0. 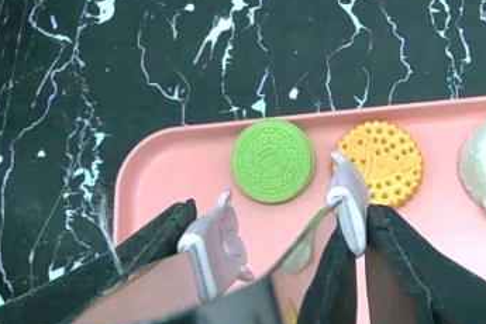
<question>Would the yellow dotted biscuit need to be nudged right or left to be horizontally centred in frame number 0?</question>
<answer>left</answer>
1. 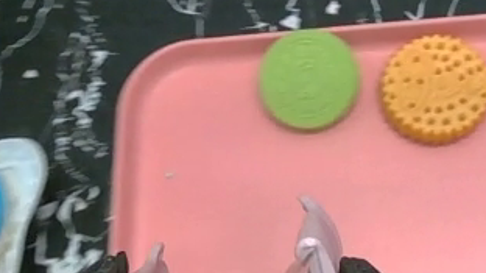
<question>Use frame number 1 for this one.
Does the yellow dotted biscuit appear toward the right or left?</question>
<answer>right</answer>
